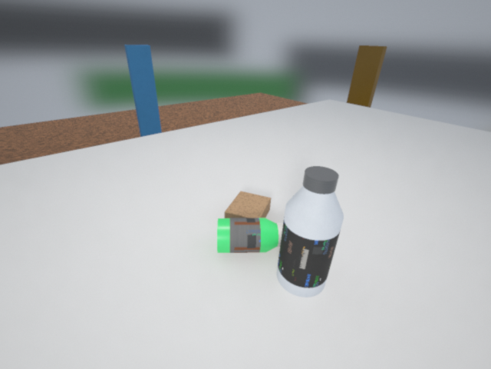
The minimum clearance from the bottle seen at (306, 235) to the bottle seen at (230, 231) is 0.006 m.
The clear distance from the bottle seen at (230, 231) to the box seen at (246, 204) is 0.006 m.
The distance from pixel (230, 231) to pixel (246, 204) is 0.084 m.
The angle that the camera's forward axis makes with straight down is 60 degrees.
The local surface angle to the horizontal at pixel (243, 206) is 0 degrees.
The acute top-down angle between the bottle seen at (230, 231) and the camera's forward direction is 86 degrees.
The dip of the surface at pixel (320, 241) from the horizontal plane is 89 degrees.
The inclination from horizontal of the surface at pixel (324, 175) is 0 degrees.
